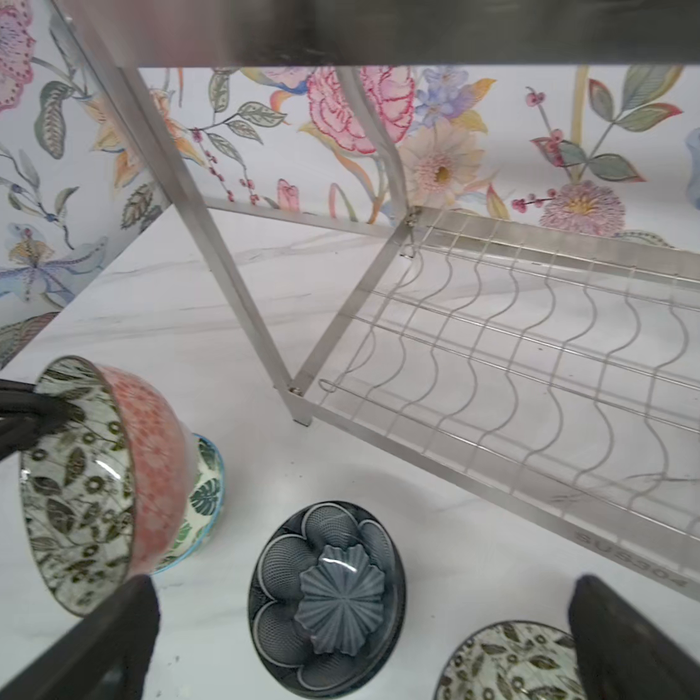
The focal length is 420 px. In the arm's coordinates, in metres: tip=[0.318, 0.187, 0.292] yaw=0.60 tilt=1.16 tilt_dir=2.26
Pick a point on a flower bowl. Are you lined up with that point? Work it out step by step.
Flower bowl: at (105, 473)
Where the gripper would land if it went straight down: (432, 684)
Error right in the picture ≈ -0.176 m
Error up in the picture ≈ 0.092 m
Picture right, in the arm's axes = (cos(yaw), sin(yaw)) = (cos(0.60), sin(0.60)) = (0.825, 0.565)
Picture up, in the arm's axes = (-sin(yaw), cos(yaw)) = (-0.565, 0.825)
Move = error right · picture right + error up · picture up = -0.176 · (0.825, 0.565) + 0.092 · (-0.565, 0.825) = (-0.197, -0.024) m
Target = tip + move = (0.318, 0.187) + (-0.197, -0.024) = (0.121, 0.163) m
Length of the move = √((-0.197)² + (-0.024)²) = 0.198 m
Lined up (within 0.02 m)? 0.198 ≥ 0.02, so no
